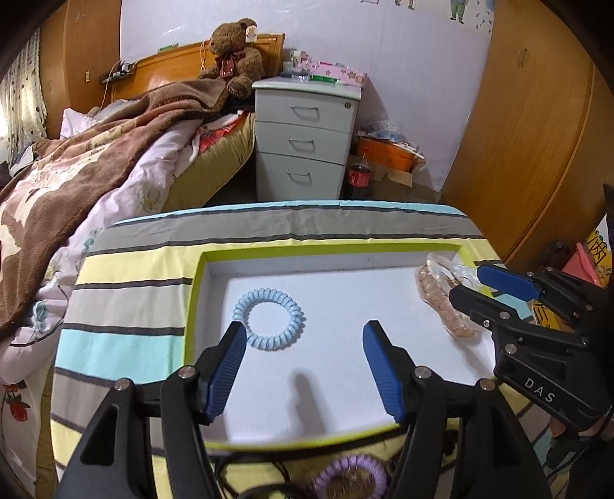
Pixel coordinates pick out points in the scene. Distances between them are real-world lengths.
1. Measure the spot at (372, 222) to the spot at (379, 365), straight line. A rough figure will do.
Somewhere around 23 centimeters.
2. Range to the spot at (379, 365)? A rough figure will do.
It's 9 centimeters away.
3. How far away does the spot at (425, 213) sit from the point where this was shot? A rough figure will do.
The spot at (425, 213) sits about 32 centimeters away.
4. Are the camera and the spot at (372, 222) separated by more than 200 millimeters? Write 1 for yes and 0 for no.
1
